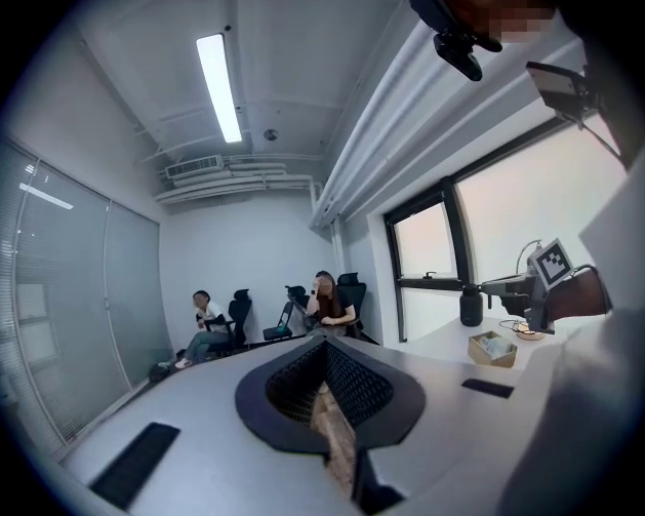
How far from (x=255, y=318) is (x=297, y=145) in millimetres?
2954

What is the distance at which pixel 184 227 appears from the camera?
2.150 meters

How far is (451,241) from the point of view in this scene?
1.114m

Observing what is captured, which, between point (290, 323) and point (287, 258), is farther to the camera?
point (287, 258)

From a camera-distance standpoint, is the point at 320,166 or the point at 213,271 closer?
the point at 213,271

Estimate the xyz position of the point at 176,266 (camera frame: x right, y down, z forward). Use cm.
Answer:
(-243.1, 12.6, 203.0)

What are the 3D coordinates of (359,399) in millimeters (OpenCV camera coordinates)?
(20, 76, 64)

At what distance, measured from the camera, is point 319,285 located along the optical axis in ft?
5.100

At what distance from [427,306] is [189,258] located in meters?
3.461

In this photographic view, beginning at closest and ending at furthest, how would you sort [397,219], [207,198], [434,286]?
[434,286], [397,219], [207,198]

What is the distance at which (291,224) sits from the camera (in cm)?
271.7

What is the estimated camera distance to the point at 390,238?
6.180 ft

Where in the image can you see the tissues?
(494, 345)

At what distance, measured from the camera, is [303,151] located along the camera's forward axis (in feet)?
7.827

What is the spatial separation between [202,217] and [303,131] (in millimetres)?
2183

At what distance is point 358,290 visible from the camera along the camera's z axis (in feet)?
6.447

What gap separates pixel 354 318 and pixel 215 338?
1.698 meters

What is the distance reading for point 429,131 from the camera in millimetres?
806
